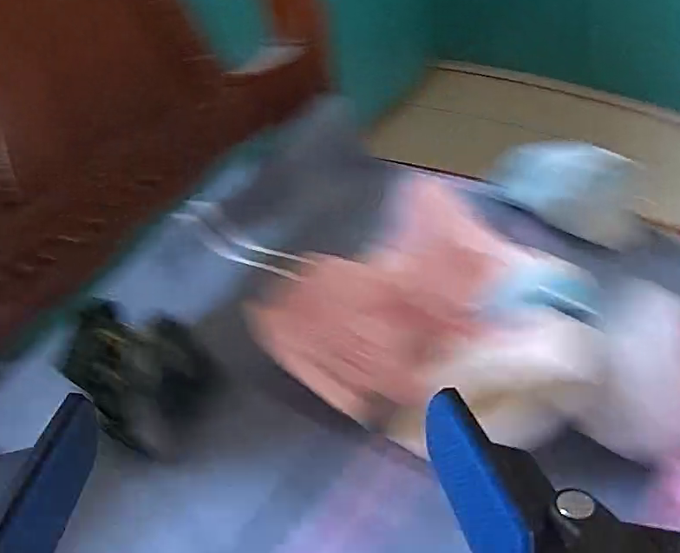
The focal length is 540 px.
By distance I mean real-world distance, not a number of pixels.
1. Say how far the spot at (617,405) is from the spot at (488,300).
0.079m
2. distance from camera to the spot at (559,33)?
1.277m
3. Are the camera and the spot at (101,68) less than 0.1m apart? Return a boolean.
false
